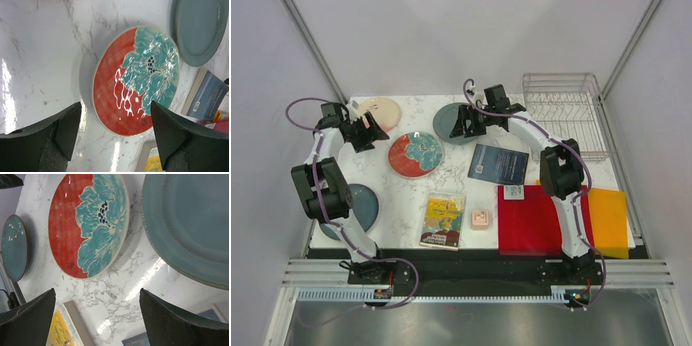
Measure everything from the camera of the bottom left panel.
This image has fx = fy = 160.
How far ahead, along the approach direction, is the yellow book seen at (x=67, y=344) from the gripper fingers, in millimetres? The axial distance from the jaws to the yellow book seen at (x=67, y=344) is 22 millimetres.
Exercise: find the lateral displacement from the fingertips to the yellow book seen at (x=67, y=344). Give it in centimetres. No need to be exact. Lining my fingers up with the yellow book seen at (x=67, y=344) takes a sideways move of 7 centimetres left.
